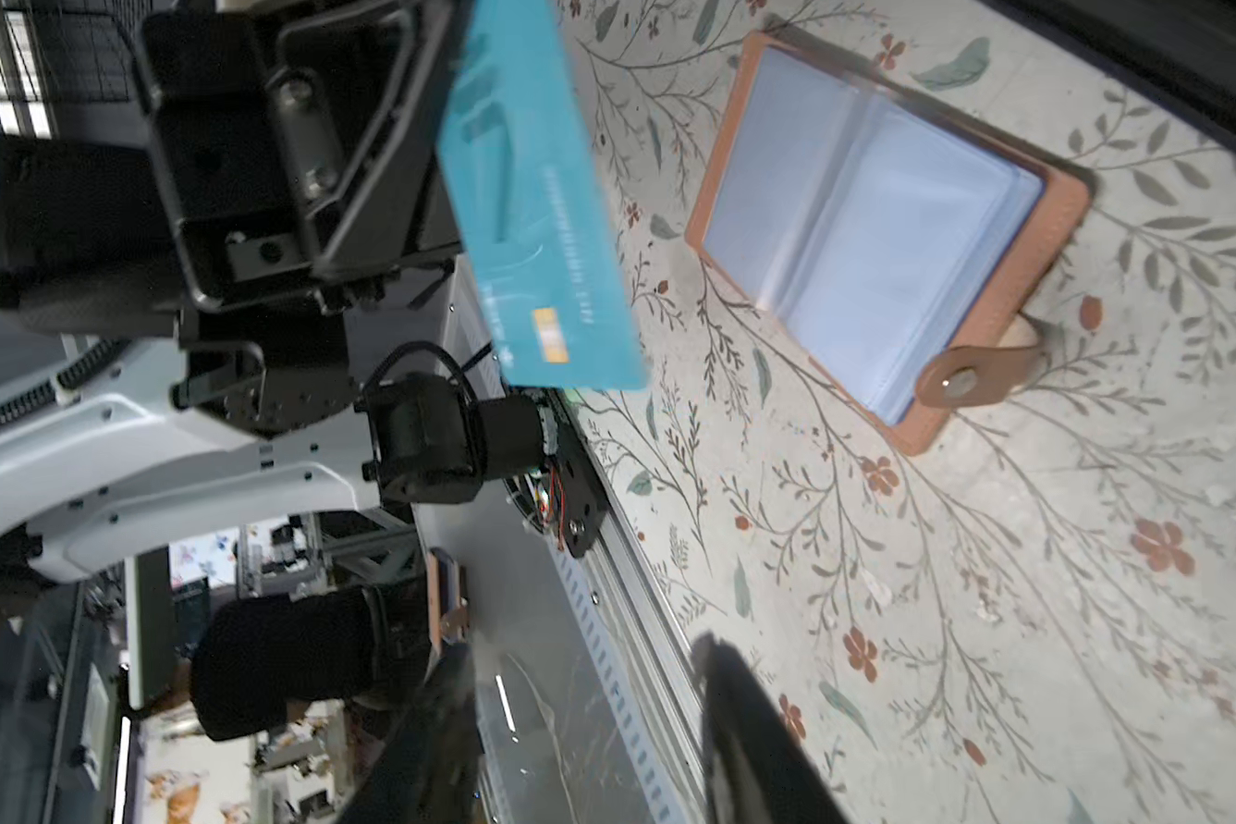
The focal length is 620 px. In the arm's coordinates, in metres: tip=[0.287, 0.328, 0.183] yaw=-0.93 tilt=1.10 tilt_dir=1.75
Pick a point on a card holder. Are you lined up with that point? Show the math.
Card holder: at (870, 219)
Where the gripper would land if it went straight down: (1122, 506)
Error right in the picture ≈ -0.078 m
Error up in the picture ≈ 0.083 m
Picture right, in the arm's axes = (cos(yaw), sin(yaw)) = (cos(-0.93), sin(-0.93)) = (0.598, -0.802)
Picture up, in the arm's axes = (-sin(yaw), cos(yaw)) = (0.802, 0.598)
Move = error right × picture right + error up × picture up = -0.078 × (0.598, -0.802) + 0.083 × (0.802, 0.598) = (0.020, 0.112) m
Goal = tip + move = (0.287, 0.328) + (0.020, 0.112) = (0.307, 0.440) m
Distance to move = √(0.020² + 0.112²) = 0.114 m
Lined up (within 0.02 m)? 0.114 ≥ 0.02, so no
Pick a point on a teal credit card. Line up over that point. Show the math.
Teal credit card: at (532, 149)
Where the gripper would land if it went straight down: (1122, 506)
Error right in the picture ≈ -0.025 m
Error up in the picture ≈ 0.080 m
Picture right, in the arm's axes = (cos(yaw), sin(yaw)) = (cos(-0.93), sin(-0.93)) = (0.598, -0.802)
Picture up, in the arm's axes = (-sin(yaw), cos(yaw)) = (0.802, 0.598)
Move = error right × picture right + error up × picture up = -0.025 × (0.598, -0.802) + 0.080 × (0.802, 0.598) = (0.049, 0.068) m
Goal = tip + move = (0.287, 0.328) + (0.049, 0.068) = (0.336, 0.396) m
Distance to move = √(0.049² + 0.068²) = 0.084 m
Already lined up (within 0.02 m)? 0.084 ≥ 0.02, so no
